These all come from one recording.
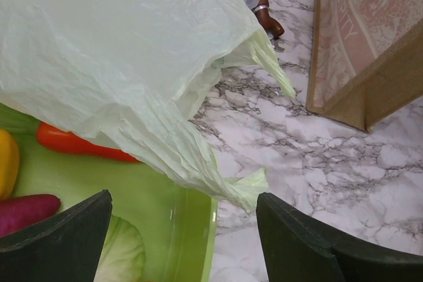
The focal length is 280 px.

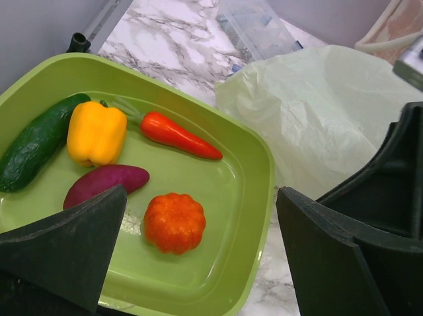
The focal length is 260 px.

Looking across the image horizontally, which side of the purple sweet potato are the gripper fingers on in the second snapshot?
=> right
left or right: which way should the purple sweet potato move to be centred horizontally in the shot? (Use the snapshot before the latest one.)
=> right
